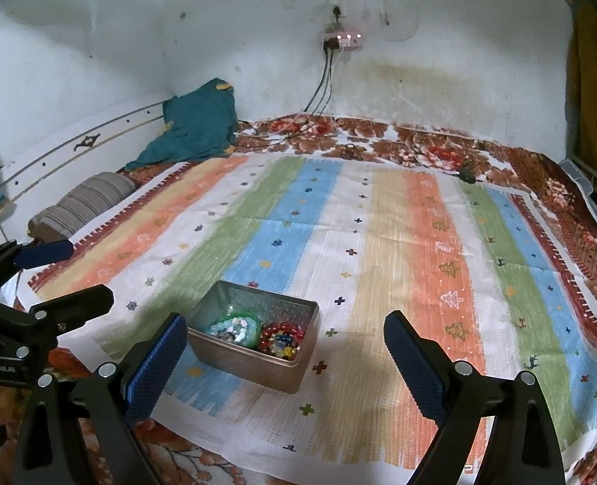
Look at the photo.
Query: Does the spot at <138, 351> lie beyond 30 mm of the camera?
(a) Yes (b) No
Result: (a)
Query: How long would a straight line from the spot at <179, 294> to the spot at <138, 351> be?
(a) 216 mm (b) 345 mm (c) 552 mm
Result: (b)
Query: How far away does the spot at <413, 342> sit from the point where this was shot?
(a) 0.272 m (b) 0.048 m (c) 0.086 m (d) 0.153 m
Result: (c)
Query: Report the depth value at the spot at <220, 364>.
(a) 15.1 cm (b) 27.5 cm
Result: (b)
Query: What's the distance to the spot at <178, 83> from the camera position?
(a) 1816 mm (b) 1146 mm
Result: (b)
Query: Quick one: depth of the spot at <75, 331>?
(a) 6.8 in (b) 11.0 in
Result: (b)
